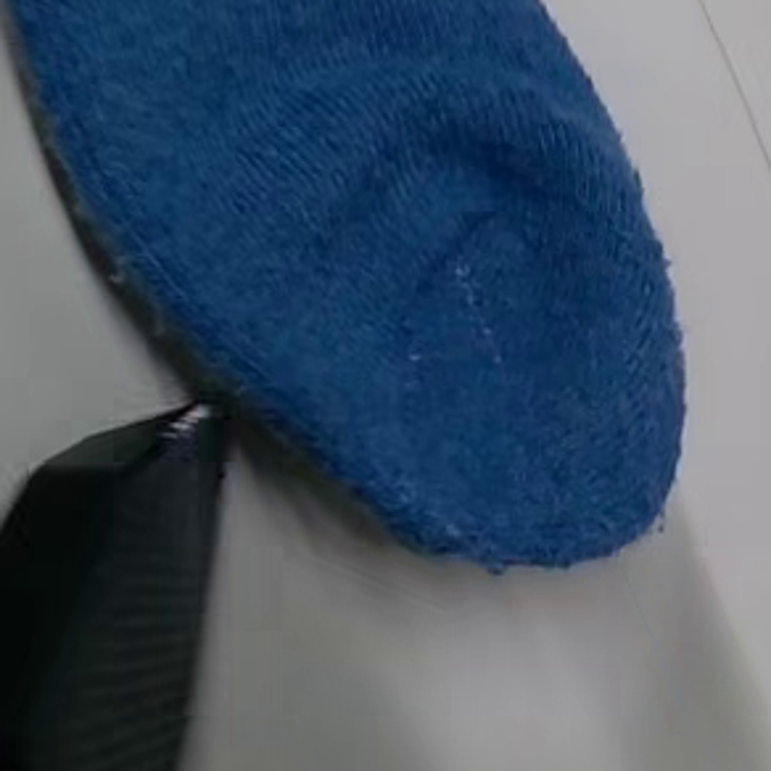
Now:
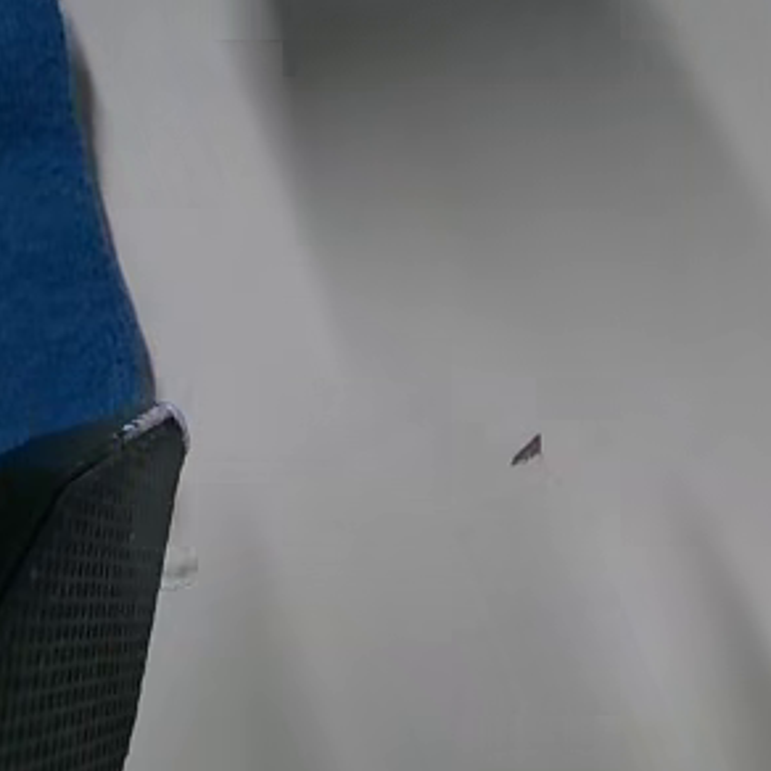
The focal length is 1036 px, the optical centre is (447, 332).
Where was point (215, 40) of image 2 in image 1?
out of view
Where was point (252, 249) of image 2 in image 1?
out of view
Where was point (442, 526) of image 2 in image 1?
out of view
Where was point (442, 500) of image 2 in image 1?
out of view
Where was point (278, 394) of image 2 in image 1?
out of view
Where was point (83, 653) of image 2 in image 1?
on the gripper
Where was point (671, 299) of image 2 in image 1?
out of view
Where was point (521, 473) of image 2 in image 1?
out of view
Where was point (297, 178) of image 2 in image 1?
out of view
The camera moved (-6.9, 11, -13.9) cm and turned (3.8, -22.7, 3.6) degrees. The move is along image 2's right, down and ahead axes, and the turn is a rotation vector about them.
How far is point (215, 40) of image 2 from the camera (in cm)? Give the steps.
In image 1: out of view, so can't triangulate
Estimated depth ≈ 19.8 cm
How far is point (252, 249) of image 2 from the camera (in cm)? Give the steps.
In image 1: out of view, so can't triangulate
Estimated depth ≈ 18.4 cm
